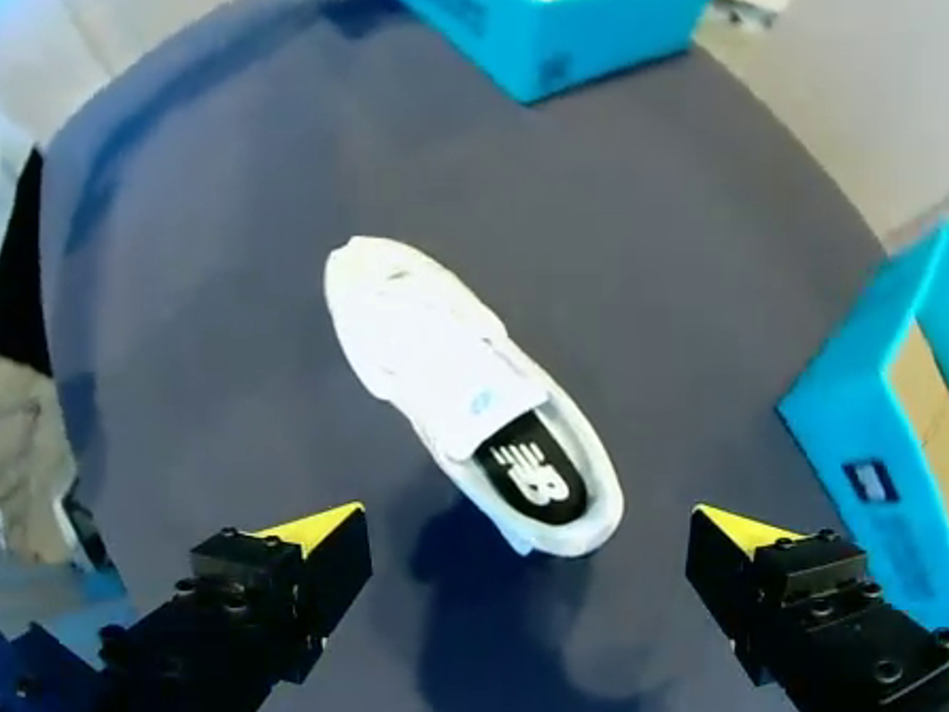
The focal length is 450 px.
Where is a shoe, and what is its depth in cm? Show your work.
Location: (427, 349)
Endpoints: (422, 440), (519, 350)
Size in pixels = √((519 − 422)² + (440 − 350)²) = 132 px
Actual size ≈ 7.9 cm
Distance = focal length × actual size ÷ size in pixels = 450 × 7.9 ÷ 132 = 26.9 cm
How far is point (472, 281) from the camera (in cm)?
38.3
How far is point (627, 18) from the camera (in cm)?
38.6
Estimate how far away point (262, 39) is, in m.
0.443
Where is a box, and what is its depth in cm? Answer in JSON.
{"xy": [540, 45], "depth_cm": 36.3}
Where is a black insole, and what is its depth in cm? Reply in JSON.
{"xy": [523, 455], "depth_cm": 31.3}
